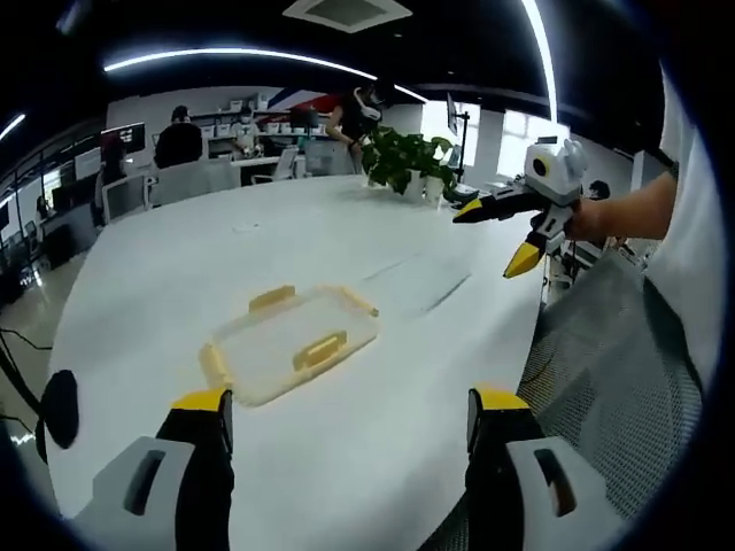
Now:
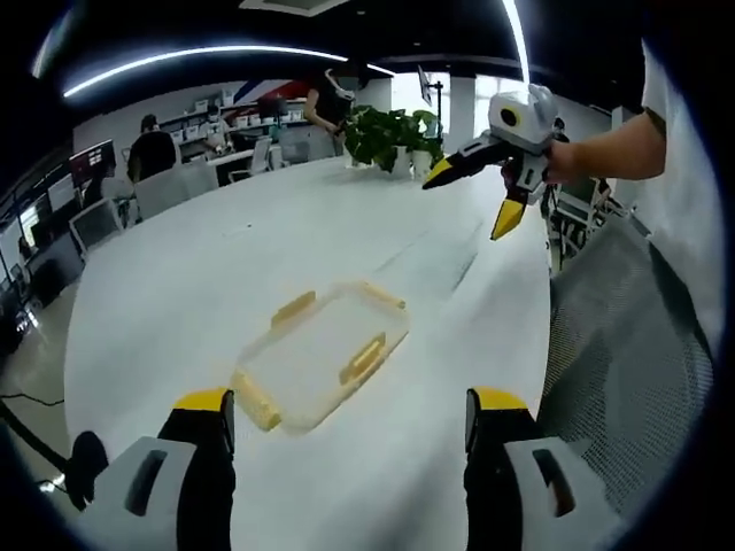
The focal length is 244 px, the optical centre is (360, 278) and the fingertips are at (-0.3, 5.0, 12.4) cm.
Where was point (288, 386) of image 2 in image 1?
[249, 363]
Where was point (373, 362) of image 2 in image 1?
[331, 356]
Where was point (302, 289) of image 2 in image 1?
[283, 283]
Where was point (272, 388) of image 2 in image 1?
[235, 364]
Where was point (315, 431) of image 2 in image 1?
[263, 407]
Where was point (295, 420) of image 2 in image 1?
[246, 394]
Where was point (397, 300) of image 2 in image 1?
[371, 308]
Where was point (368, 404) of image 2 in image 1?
[321, 394]
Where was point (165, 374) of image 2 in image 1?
[147, 337]
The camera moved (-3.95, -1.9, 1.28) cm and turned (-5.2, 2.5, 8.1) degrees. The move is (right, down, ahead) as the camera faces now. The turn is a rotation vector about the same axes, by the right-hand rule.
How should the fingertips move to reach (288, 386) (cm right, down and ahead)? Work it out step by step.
Same point in image 1: (249, 363)
Lens distortion: too large to triangulate
Depth by eye ≈ 20.2 cm
Right of the camera ≈ -6.7 cm
Down from the camera ≈ 9.9 cm
Offset = (right, down, depth) - fingertips = (-6.7, 9.9, 20.2) - (-0.3, 5.0, 12.4) = (-6.4, 4.9, 7.8) cm
If I closed now, would that point be between the fingertips? no
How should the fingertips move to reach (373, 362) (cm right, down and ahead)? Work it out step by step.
Same point in image 1: (331, 356)
Lens distortion: small
Corrected for the turn = (331, 356) rotated by (5.2, -2.5, -8.1) degrees = (331, 337)
Shift in x = 331 - 373 = -42 px
Pixels from centre = 331 - 360 = -29 px
Depth = (focal length × move right - pixels from centre × move ahead) / shift = (244 × (-3.95) - (-29) × 1.28) / (-42) = (-963.8 - (-37.12)) / (-42) = -926.68 / (-42) = 22.1 cm
Right of the camera ≈ 1.2 cm
Down from the camera ≈ 7.9 cm
Offset = (right, down, depth) - fingertips = (1.2, 7.9, 22.1) - (-0.3, 5.0, 12.4) = (1.5, 2.9, 9.7) cm
If I closed now, would that point be between the fingertips? no
